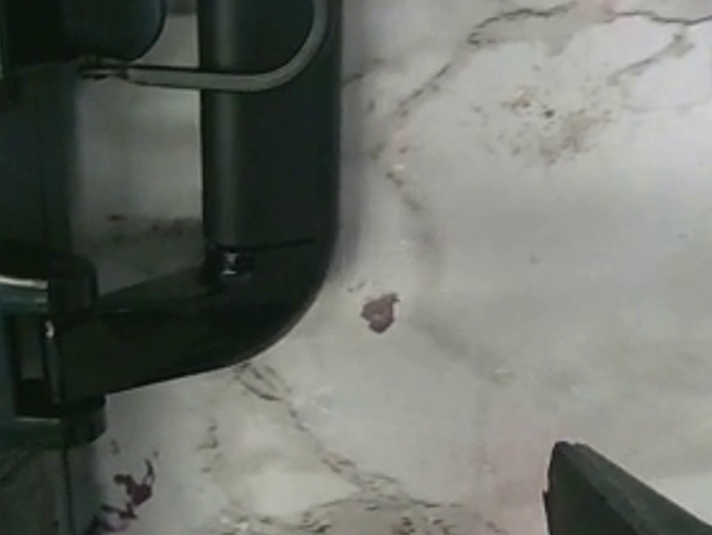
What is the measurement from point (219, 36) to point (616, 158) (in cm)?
7.9

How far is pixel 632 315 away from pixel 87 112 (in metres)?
0.12

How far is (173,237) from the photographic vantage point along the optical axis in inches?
8.52

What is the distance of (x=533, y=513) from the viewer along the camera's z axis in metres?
0.22

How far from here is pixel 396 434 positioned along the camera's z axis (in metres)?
0.22

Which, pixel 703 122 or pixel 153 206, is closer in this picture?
pixel 703 122

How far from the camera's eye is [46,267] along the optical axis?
177mm

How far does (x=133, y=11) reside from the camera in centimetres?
17.5

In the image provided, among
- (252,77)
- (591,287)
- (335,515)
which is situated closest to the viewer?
(252,77)

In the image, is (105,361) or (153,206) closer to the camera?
(105,361)

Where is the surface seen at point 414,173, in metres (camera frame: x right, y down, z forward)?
(0.012, -0.019, 0.203)

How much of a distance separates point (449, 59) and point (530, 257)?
0.04 m

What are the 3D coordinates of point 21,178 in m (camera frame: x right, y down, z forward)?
(-0.063, -0.016, 0.186)

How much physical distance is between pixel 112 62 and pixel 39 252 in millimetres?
37

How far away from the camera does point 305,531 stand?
9.24 inches

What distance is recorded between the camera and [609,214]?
0.20m

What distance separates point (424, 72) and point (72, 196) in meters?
0.08

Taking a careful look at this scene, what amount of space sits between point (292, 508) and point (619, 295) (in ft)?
0.30

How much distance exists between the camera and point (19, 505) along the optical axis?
127mm

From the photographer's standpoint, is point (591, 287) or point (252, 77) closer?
point (252, 77)

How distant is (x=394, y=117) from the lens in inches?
7.87

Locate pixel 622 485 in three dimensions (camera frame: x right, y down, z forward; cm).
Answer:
(3.3, 2.7, 12.1)

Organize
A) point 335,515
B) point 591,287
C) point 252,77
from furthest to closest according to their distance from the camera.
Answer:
point 335,515 > point 591,287 > point 252,77
